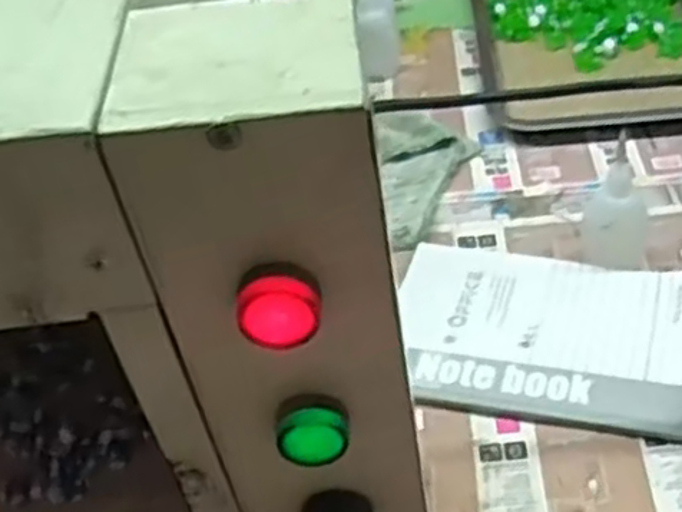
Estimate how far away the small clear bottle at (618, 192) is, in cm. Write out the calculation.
Endpoints: (620, 131), (620, 269)
Physical size ≈ 9.1 cm
Apparent size = 269 − 131 = 138 px
Focal length ≈ 950 px
Distance from the camera = focal length × physical size / apparent size = 950 × 9.1 / 138 = 62.6 cm
